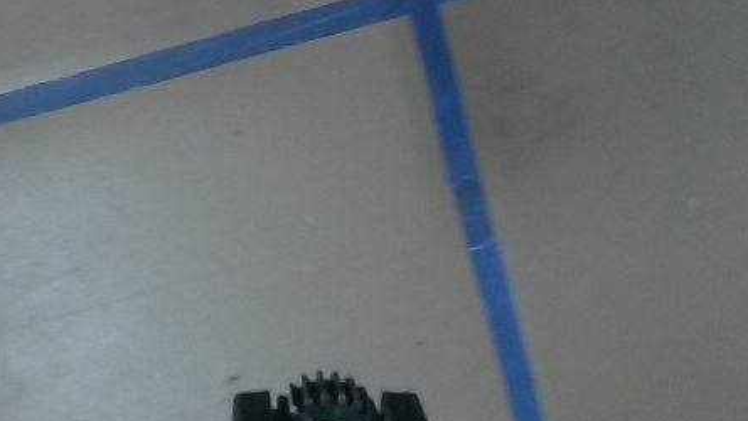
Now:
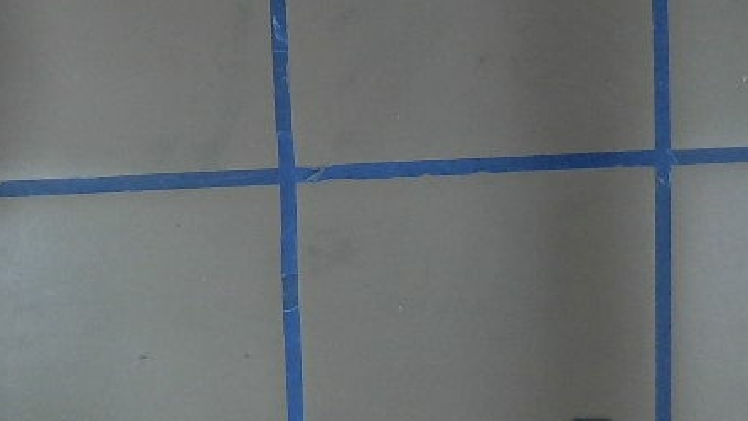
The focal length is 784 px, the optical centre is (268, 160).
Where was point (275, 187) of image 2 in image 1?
[402, 21]
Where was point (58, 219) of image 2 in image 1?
[27, 166]
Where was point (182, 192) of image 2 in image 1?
[233, 70]
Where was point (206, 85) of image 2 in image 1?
out of view
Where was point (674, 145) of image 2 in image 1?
out of view
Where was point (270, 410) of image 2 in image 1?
out of view
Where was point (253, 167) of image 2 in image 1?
out of view
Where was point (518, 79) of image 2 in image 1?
out of view
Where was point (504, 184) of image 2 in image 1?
out of view
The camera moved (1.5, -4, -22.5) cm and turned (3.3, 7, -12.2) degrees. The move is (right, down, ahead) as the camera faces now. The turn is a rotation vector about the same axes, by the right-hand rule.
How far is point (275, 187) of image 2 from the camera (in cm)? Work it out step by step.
Match in image 1: (402, 21)
Lens distortion: small
Without the rotation = (402, 21) rotated by (-3.3, -7, 12.2) degrees = (326, 89)
Parallax in y = 89 - 187 = -98 px
Pixels from centre = 89 - 160 = -71 px
Depth = (focal length * move down - pixels from centre * move ahead) / parallax = (784 * (-4) - (-71) * (-22.5)) / (-98) = (-3136 - 1597.5) / (-98) = -4733.5 / (-98) = 48.3 cm
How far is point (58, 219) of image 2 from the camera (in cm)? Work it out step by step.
Match in image 1: (27, 166)
Lens distortion: small
Without the rotation = (27, 166) rotated by (-3.3, -7, 12.2) degrees = (-82, 148)
Parallax in x = -82 - 58 = -140 px
Pixels from centre = -82 - 268 = -350 px
Depth = (focal length * move right - pixels from centre * move ahead) / parallax = (784 * 1.5 - (-350) * (-22.5)) / (-140) = (1176 - 7875) / (-140) = -6699 / (-140) = 47.9 cm
